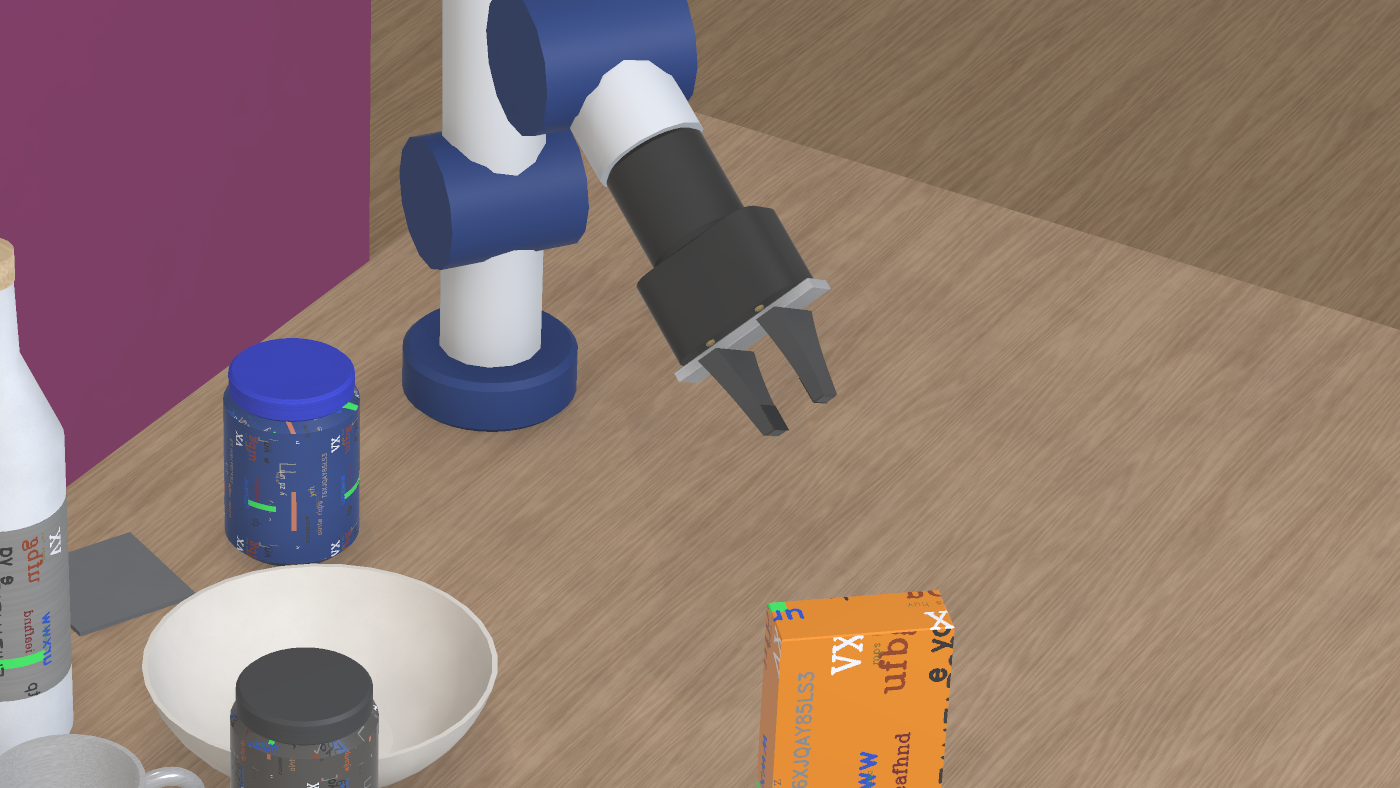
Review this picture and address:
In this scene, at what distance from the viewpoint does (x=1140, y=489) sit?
293.9cm

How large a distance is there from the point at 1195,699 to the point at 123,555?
628 mm

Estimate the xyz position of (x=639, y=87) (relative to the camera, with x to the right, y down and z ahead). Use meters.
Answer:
(-0.033, -0.165, 2.605)

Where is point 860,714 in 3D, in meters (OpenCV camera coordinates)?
(0.084, 0.168, 2.536)

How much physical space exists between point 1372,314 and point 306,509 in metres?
2.134

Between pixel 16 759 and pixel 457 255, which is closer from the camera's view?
pixel 16 759

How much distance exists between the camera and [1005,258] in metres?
3.175

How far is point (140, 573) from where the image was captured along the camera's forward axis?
281.1cm

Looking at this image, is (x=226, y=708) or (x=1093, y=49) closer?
(x=226, y=708)

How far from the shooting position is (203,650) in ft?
8.852

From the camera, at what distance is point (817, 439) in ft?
9.754

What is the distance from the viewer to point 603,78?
2.607 m

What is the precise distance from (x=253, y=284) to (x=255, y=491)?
1.243 metres

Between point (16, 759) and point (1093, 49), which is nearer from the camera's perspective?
point (16, 759)

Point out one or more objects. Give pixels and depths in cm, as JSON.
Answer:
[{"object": "bowl", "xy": [339, 612], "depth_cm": 273.2}]

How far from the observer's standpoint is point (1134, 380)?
304.9 centimetres

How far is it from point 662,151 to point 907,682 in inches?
12.44

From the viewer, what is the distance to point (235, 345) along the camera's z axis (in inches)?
158.73
